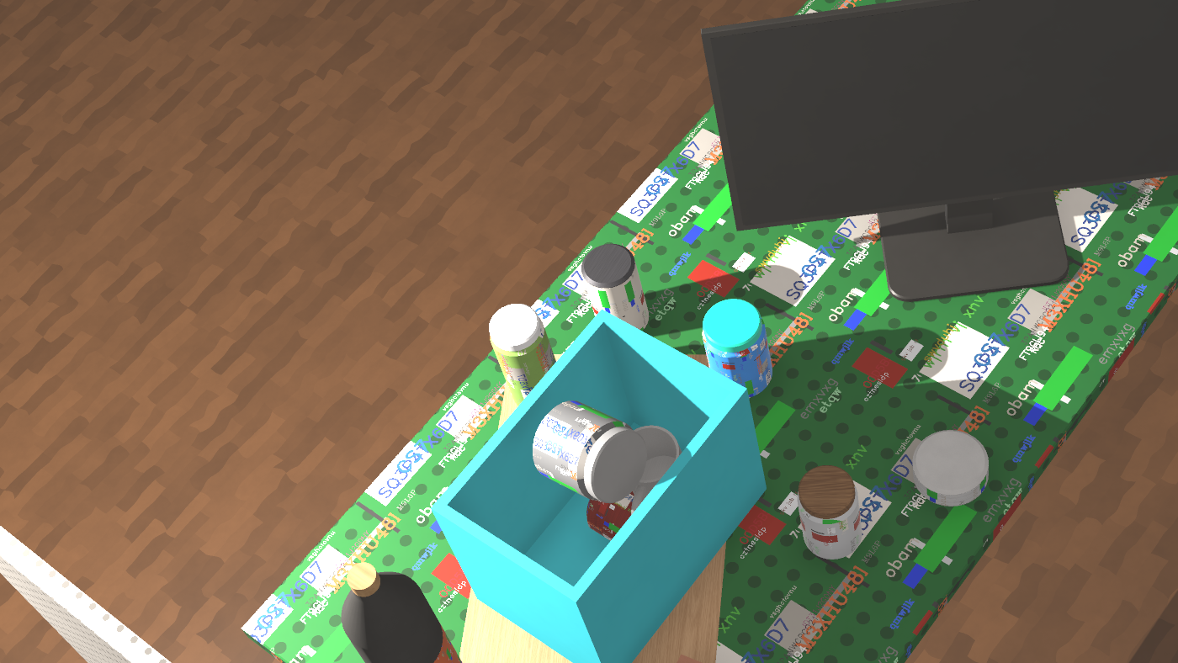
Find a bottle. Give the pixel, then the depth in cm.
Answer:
[392,619], 181.8 cm

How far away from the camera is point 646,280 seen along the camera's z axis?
232.1cm

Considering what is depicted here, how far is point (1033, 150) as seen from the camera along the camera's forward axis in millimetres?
2123

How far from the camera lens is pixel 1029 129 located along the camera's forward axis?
2092 mm

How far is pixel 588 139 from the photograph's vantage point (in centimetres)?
371.4

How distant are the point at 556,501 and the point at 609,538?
0.313 feet

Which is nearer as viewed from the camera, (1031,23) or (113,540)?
(1031,23)

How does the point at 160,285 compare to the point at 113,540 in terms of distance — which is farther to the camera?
the point at 160,285

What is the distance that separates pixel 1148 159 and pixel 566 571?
2.751ft

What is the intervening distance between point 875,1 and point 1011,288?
0.52m

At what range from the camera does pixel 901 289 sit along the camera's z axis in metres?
2.23

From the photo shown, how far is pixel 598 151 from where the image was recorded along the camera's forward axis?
12.110 ft

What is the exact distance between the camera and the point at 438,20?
398.3 cm

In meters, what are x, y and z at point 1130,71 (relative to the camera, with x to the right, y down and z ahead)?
(0.601, -0.289, 2.015)

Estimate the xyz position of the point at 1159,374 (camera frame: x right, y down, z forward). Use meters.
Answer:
(0.997, 0.076, 3.176)

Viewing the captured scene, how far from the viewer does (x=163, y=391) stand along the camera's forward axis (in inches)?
139.45

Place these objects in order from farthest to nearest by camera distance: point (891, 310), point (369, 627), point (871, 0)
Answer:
point (871, 0), point (891, 310), point (369, 627)

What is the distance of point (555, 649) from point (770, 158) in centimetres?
61.8
